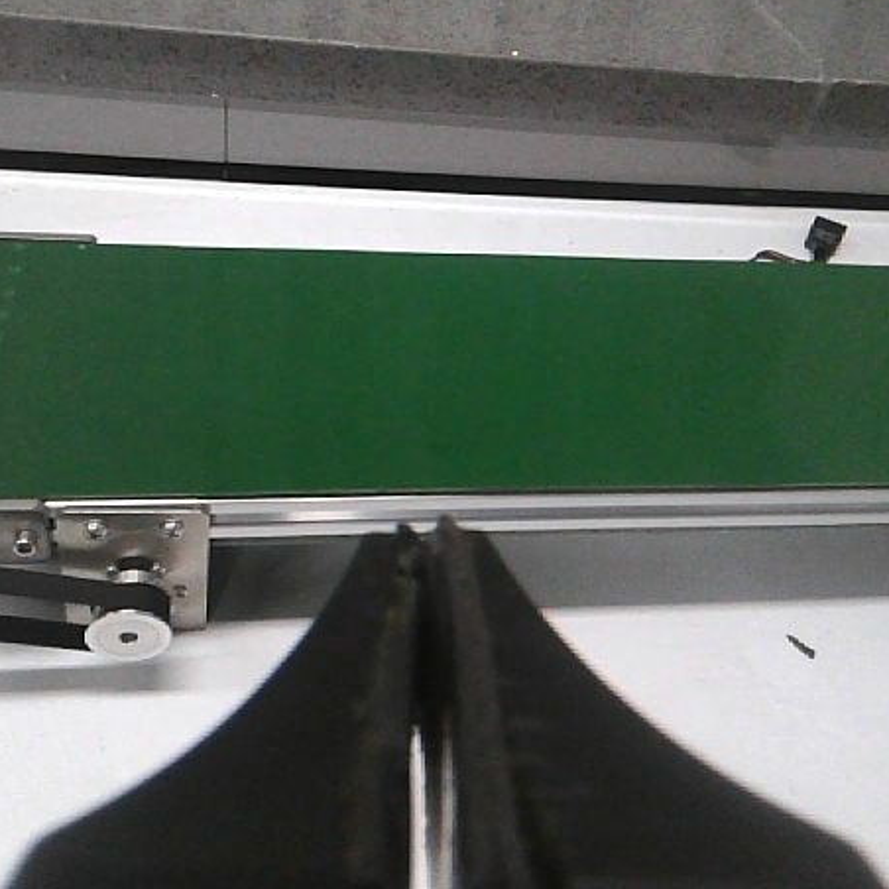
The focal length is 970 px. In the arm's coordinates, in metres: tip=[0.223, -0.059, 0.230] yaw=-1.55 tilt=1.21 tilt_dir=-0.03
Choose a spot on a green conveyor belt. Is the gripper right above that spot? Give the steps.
Green conveyor belt: at (441, 368)
Going straight down, the gripper lands: below the image
Gap right in the image ≈ 0.034 m
Gap up in the image ≈ 0.238 m
Image right, in the arm's axes = (cos(yaw), sin(yaw)) = (cos(-1.55), sin(-1.55)) = (0.021, -1.000)
Image up, in the arm's axes = (-sin(yaw), cos(yaw)) = (1.000, 0.021)
Move = gap right × image right + gap up × image up = 0.034 × (0.021, -1.000) + 0.238 × (1.000, 0.021) = (0.239, -0.029) m
Target = tip + move = (0.223, -0.059) + (0.239, -0.029) = (0.462, -0.088) m
Length of the move = √(0.239² + (-0.029)²) = 0.241 m
Lined up (within 0.02 m)? 0.241 ≥ 0.02, so no
